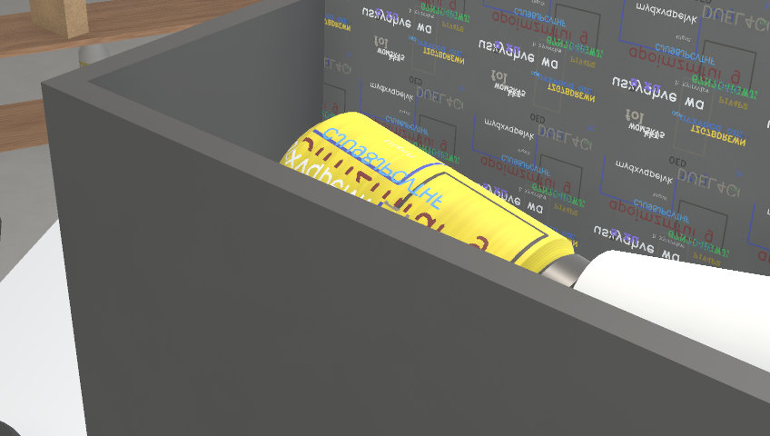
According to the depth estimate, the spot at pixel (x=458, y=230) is 463 millimeters from the camera.
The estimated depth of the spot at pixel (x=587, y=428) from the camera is 378 millimeters.
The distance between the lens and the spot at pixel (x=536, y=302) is 372 millimeters.
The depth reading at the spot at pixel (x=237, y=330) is 478 millimeters.
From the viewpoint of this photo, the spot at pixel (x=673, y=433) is 357 millimeters away.
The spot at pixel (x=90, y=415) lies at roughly 581 millimeters from the camera.
